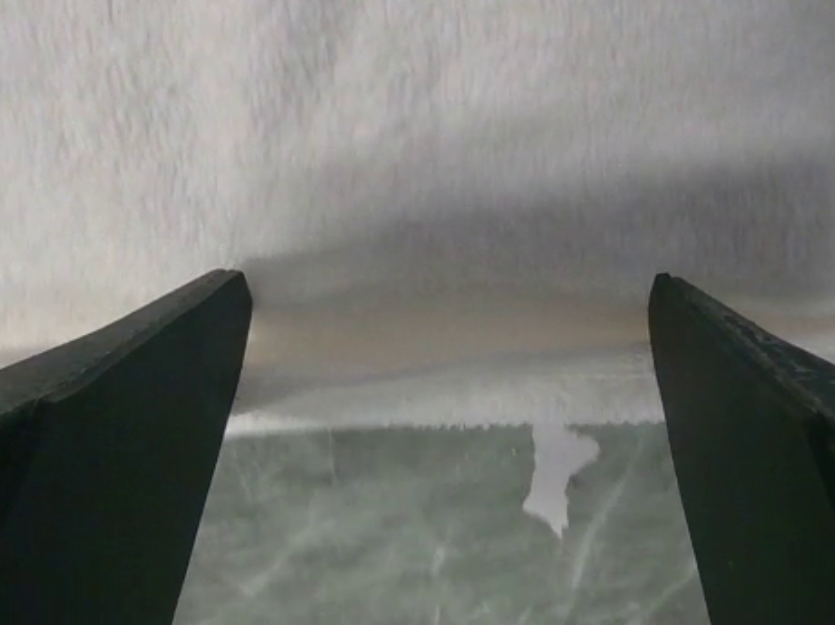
How far is it from the fingertips to the towel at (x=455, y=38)? Report lengths in cm.
Answer: 4.7 centimetres.
